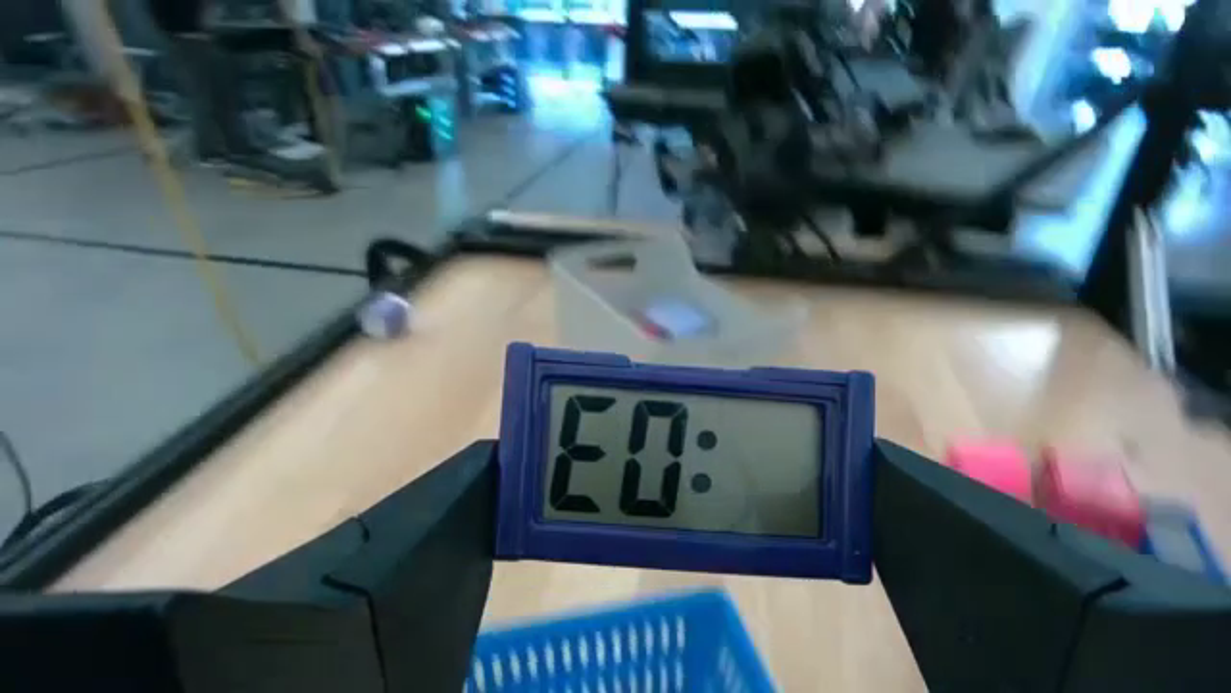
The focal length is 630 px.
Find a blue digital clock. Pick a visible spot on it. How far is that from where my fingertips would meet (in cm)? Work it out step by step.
Where the fingertips would meet: at (678, 461), depth ≈ 11.0 cm
Blue digital clock: at (681, 468), depth ≈ 10.1 cm
Ahead = object depth - fingertip depth = 10.1 - 11.0 = -0.9 cm
Right of the fingertips ≈ 0.0 cm
Down from the fingertips ≈ 0.0 cm
Distance = √(ahead² + right² + down²) = √((-0.9)² + 0.0² + 0.0²) = 0.9 cm
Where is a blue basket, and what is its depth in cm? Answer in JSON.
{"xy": [660, 645], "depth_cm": 26.9}
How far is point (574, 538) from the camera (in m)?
0.097
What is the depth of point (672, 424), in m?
0.102
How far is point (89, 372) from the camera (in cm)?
205.9
